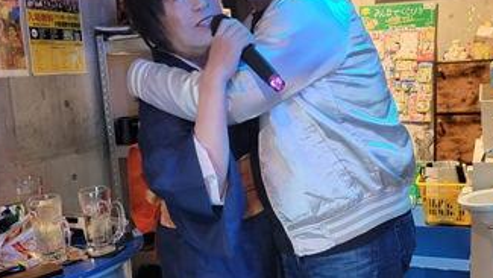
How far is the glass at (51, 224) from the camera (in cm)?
148.1
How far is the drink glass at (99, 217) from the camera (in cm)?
152.4
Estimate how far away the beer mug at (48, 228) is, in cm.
148.1
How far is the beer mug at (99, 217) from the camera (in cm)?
152.4
